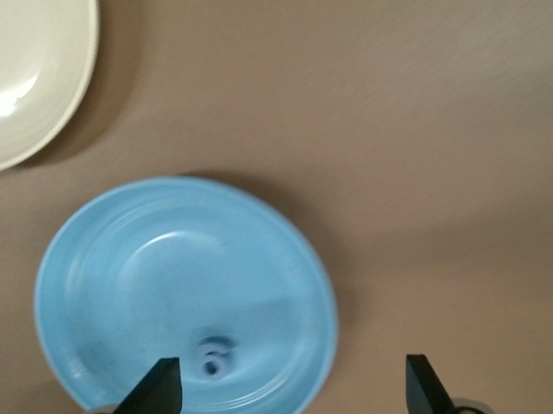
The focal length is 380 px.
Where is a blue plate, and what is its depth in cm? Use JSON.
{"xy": [170, 267], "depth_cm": 26.2}
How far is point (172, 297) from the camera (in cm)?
26.7
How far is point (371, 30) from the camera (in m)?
0.230
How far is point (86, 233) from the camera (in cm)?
24.5
